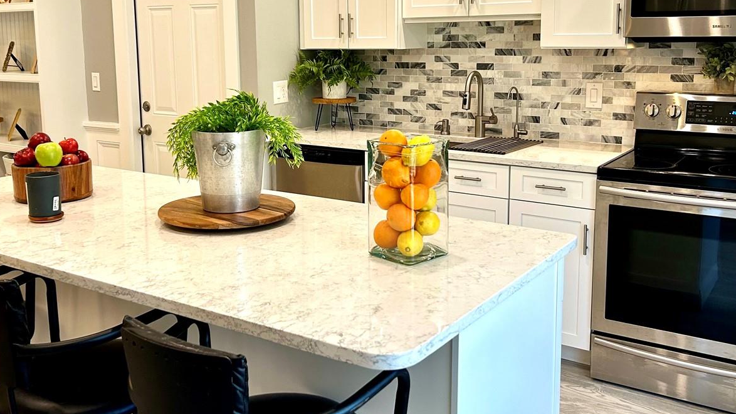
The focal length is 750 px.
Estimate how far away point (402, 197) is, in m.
1.809
